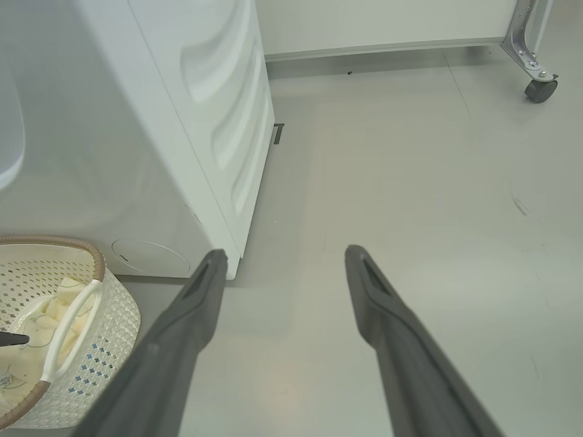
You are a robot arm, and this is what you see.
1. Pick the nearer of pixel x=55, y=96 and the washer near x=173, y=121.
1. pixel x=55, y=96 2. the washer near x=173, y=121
1. pixel x=55, y=96
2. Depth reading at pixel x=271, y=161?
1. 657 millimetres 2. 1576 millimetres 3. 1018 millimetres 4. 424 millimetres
1. 657 millimetres
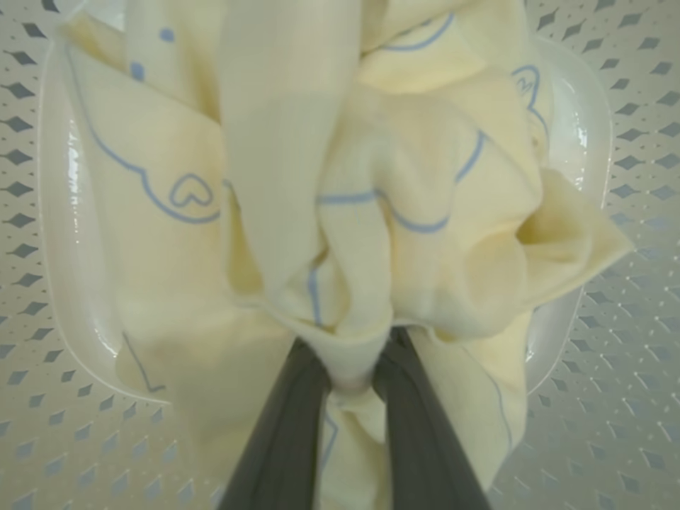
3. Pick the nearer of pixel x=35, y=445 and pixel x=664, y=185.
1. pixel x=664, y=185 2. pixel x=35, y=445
2. pixel x=35, y=445
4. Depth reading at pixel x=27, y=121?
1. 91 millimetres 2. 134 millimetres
2. 134 millimetres
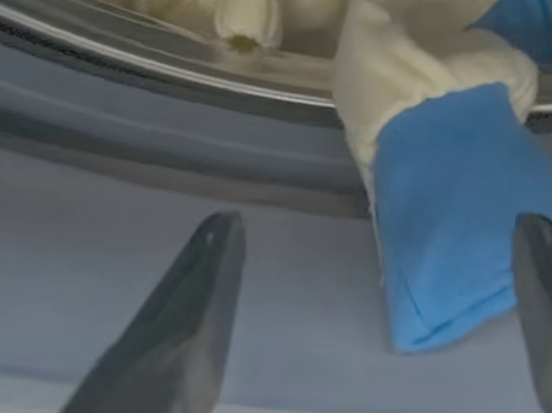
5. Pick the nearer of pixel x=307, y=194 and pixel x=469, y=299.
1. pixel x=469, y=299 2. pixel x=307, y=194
1. pixel x=469, y=299
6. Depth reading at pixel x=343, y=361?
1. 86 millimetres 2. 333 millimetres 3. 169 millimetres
3. 169 millimetres
